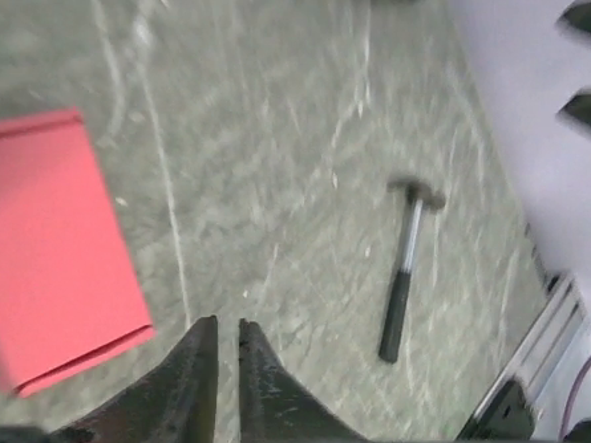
Q: How far into the scene is the spot at pixel [215, 425], counting from the camera? Use a full sentence.
A: The spot at pixel [215, 425] appears at a camera distance of 12.5 cm.
Q: The spot at pixel [263, 361] — depth? Use a full sentence.
A: The distance between the lens and the spot at pixel [263, 361] is 10.9 cm.
Q: need distance the spot at pixel [440, 230] to the spot at pixel [263, 361]
Use a full sentence.
A: The Euclidean distance from the spot at pixel [440, 230] to the spot at pixel [263, 361] measures 47.9 cm.
Q: Which is the more faraway one, the spot at pixel [574, 106] or the spot at pixel [555, 370]? Use a full sentence.
A: Between the spot at pixel [574, 106] and the spot at pixel [555, 370], the object deeper in the scene is the spot at pixel [555, 370].
